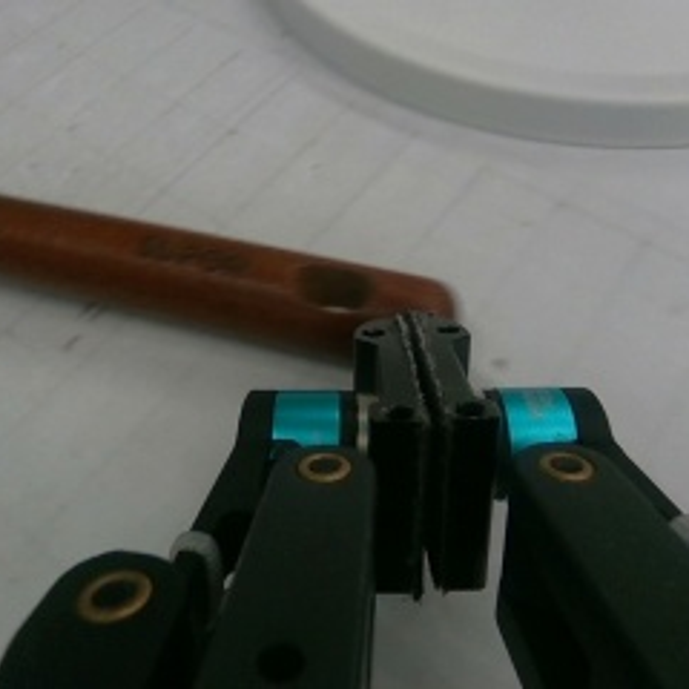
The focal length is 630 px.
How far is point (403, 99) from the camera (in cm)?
15.6
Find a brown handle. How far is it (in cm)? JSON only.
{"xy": [279, 294], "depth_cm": 11.0}
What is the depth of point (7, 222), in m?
0.127
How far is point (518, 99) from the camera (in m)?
0.142
